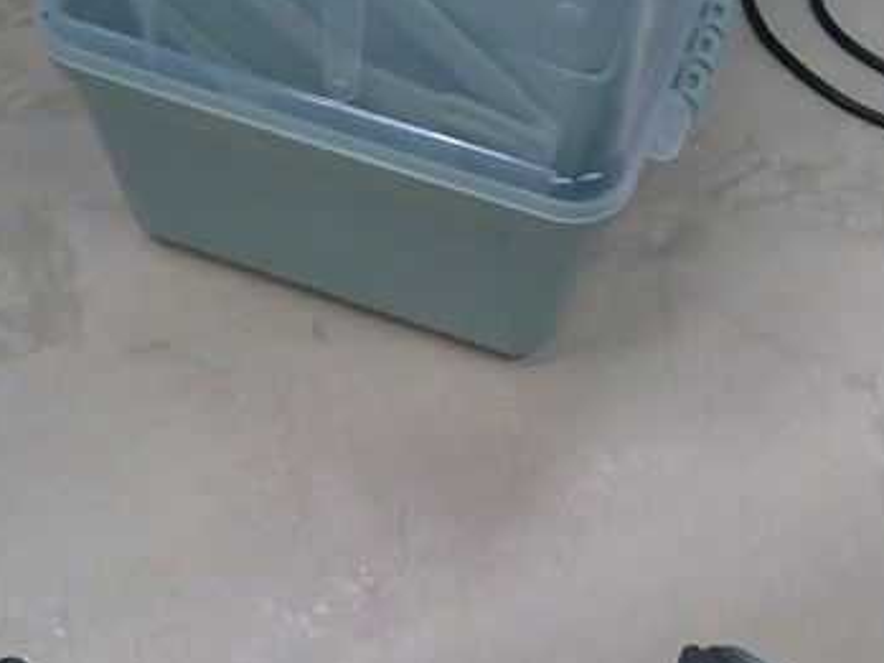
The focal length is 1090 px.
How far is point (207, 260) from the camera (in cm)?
46.6
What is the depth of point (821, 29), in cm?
56.2
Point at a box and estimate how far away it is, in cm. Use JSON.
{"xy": [387, 54], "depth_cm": 33.2}
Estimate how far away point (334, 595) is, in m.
0.40
